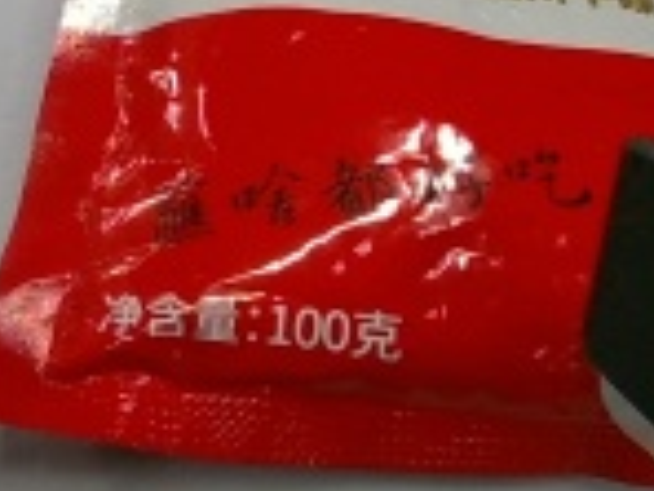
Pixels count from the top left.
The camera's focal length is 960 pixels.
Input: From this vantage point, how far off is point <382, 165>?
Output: 0.136 m, roughly.
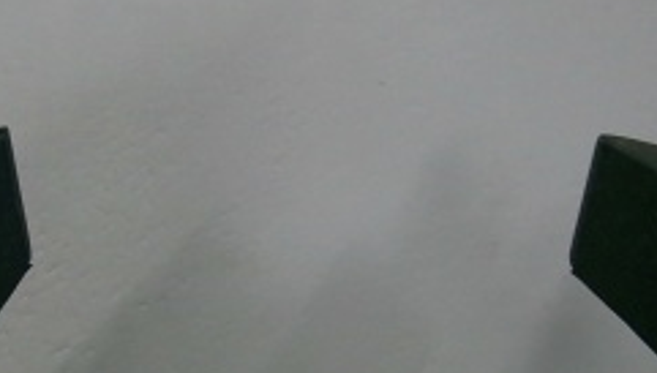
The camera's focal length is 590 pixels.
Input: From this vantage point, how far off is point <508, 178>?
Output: 0.136 m, roughly.
